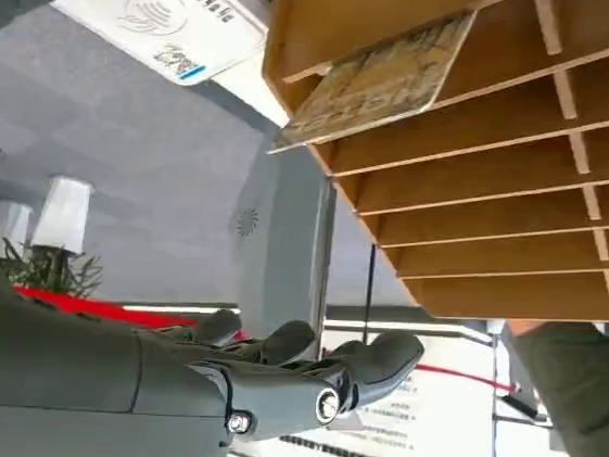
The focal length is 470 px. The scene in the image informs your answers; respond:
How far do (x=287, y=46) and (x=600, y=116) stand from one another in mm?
119

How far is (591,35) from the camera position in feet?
0.478

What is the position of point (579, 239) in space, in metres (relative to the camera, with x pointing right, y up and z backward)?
(0.124, -0.005, -0.218)

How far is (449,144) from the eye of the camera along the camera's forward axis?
189 millimetres

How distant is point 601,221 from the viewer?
191 millimetres

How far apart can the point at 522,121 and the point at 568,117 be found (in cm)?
1.5

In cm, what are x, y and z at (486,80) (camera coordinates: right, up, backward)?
(6.2, 5.0, -16.4)

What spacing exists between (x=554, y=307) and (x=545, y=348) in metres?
0.519

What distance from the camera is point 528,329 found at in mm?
703

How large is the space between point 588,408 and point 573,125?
0.625 metres

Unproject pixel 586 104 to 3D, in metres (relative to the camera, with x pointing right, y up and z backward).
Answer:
(0.095, 0.042, -0.164)

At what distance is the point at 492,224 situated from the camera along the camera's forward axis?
0.718ft

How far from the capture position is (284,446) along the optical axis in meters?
5.562

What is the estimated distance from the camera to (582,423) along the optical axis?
25.48 inches

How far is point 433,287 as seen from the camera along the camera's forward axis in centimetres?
28.0

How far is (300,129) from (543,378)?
0.693 metres

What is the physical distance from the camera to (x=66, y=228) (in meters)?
2.698
